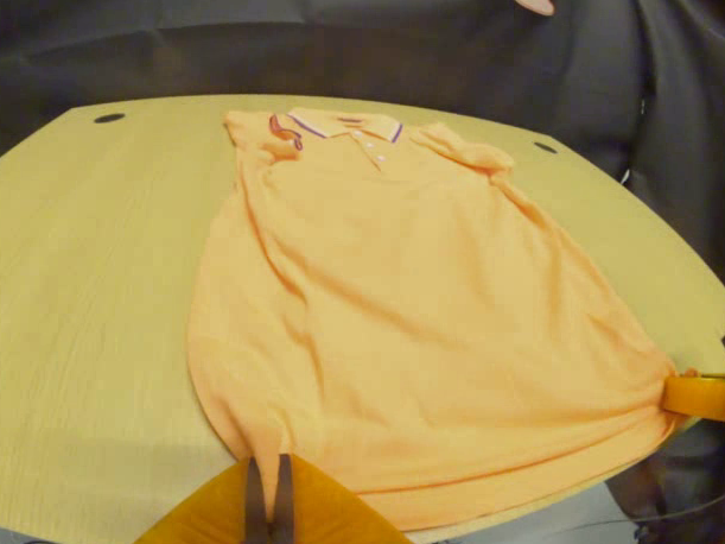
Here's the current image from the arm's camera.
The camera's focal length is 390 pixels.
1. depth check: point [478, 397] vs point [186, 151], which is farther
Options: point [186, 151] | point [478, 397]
point [186, 151]
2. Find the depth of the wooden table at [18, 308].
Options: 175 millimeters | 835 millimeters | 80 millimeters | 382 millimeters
175 millimeters
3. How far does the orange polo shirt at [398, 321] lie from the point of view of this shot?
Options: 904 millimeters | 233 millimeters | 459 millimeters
233 millimeters
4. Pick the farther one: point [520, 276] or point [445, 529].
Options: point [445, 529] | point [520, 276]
point [520, 276]
